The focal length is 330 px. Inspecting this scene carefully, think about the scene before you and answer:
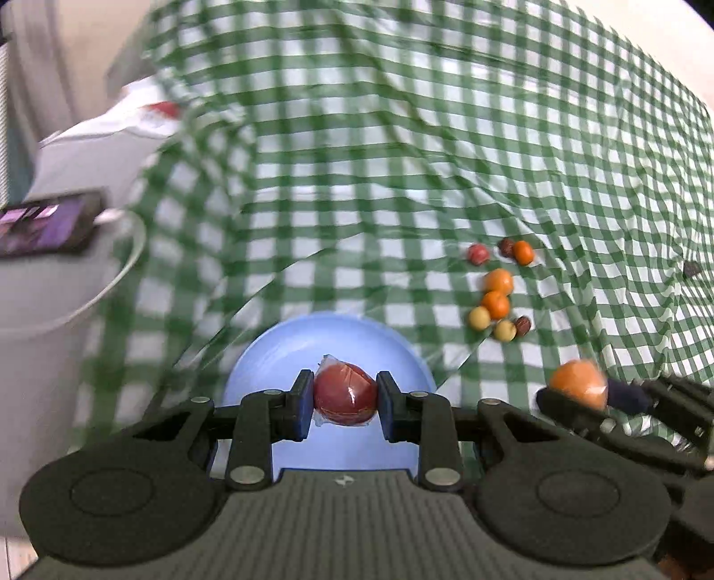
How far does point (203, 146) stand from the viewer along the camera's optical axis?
15.11 inches

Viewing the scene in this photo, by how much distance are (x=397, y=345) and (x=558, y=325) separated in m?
0.244

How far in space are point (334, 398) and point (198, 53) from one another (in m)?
0.589

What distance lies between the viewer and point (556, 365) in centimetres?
35.7

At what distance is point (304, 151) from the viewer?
1.718ft

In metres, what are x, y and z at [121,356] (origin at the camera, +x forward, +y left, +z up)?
(0.225, 0.187, -0.048)

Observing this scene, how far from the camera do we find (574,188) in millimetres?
534

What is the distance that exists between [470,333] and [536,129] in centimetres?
47.4

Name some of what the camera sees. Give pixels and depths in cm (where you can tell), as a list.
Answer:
- green checked tablecloth (402,179): 52.1 cm
- red fruit (345,395): 13.0 cm
- phone (45,225)
- blue plate (268,357): 32.3 cm

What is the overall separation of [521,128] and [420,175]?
25.9cm

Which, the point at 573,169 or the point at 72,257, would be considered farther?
the point at 573,169

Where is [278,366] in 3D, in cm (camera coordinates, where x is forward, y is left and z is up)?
(32.5, 7.0, -6.8)

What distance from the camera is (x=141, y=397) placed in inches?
8.12

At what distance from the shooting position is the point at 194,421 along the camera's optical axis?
8.0 centimetres

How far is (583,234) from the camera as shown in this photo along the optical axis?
1.664 feet

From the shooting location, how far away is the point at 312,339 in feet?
1.134

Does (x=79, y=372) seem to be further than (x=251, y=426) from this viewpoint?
Yes

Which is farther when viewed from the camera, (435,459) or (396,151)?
(396,151)
